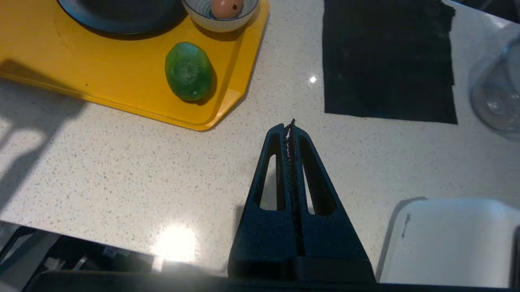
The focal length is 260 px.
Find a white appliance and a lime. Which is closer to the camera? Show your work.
White appliance: pixel (451, 243), depth ≈ 26.3 cm
Lime: pixel (189, 70), depth ≈ 33.4 cm
Compare the depths: 26.3 < 33.4
Answer: white appliance
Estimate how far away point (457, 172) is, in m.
0.428
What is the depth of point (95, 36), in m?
0.390
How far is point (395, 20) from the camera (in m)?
0.497
